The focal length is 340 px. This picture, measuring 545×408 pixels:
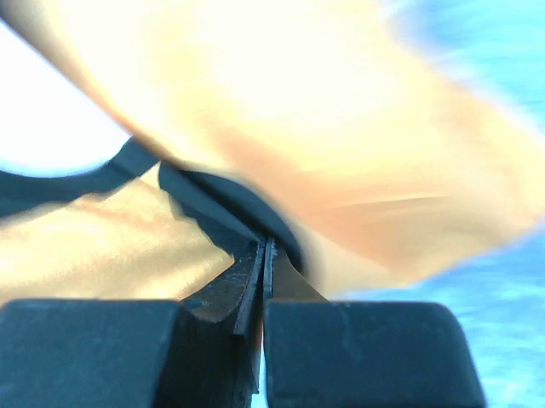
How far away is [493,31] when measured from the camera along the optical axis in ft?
0.85

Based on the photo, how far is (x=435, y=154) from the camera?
255 mm

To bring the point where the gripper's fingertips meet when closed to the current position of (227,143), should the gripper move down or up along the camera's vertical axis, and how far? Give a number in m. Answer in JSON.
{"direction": "up", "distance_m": 0.065}

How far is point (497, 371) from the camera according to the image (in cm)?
25.5

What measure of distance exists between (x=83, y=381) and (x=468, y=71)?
314 millimetres

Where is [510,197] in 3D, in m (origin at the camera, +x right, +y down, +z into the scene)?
(0.170, -0.004, 0.244)

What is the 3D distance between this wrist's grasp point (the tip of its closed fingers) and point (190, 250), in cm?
10.2

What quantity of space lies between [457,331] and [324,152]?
238 millimetres

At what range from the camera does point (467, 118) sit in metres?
0.26

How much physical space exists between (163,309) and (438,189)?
0.26m

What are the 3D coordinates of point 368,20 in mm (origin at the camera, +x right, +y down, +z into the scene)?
(74, -151, 275)

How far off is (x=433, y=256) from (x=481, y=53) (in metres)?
0.17

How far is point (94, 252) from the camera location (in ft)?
0.78

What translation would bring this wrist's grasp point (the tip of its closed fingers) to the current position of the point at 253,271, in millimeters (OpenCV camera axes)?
(-3, 2, -49)

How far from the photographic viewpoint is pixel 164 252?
9.24 inches

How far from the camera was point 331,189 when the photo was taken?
257 mm

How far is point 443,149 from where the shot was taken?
0.836 feet

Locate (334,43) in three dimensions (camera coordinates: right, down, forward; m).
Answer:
(0.046, -0.132, 0.276)

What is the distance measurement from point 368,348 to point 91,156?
0.28 metres

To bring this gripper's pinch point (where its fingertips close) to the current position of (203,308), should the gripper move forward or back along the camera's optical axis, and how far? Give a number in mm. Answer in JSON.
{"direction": "back", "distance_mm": 79}

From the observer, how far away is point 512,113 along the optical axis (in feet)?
0.83

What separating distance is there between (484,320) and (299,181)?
0.18 metres
